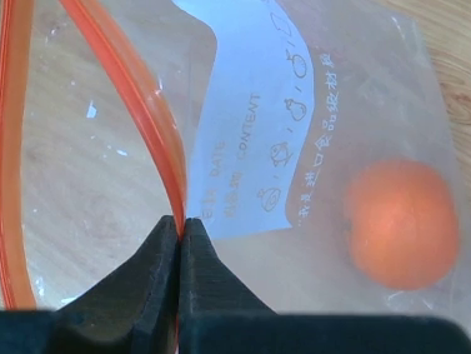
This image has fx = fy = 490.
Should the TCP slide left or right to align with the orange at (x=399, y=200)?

right

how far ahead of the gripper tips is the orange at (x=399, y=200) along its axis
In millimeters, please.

95

